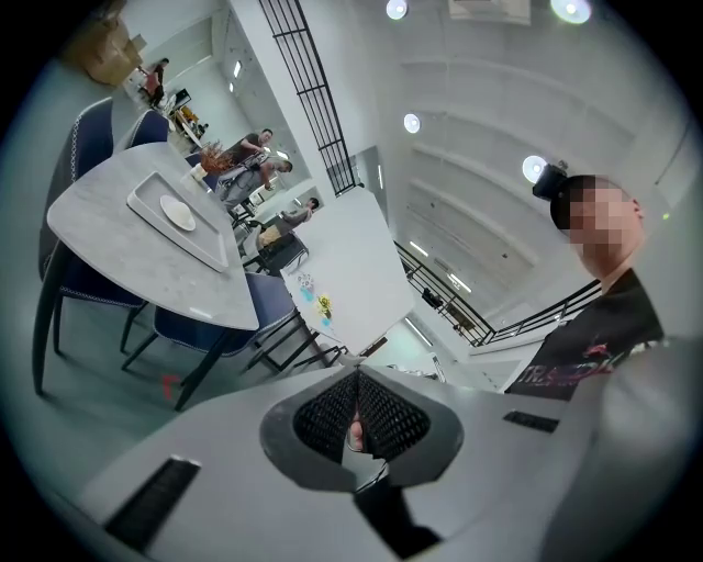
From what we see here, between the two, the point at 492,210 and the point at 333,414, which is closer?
the point at 333,414

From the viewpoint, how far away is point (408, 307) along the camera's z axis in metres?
3.004

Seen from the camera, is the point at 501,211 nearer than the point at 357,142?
Yes

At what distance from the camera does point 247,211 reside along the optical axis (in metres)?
2.682

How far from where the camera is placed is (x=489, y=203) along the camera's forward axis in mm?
3499

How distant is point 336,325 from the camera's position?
3005mm

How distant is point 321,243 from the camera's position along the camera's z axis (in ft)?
12.540

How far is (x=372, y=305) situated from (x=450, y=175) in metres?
4.470

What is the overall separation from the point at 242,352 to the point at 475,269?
6.671 metres

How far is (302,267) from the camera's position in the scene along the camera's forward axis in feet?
11.865

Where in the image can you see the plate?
[176,213]

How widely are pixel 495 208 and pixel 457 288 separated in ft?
10.561

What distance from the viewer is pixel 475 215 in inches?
160.33

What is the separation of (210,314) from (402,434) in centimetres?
47.0

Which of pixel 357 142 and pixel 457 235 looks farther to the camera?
pixel 457 235

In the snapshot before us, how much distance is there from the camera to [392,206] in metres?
6.260

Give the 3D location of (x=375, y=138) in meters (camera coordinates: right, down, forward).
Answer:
(0.640, -4.341, 4.055)

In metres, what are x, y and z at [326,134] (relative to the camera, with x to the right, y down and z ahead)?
(-0.693, -3.820, 3.402)
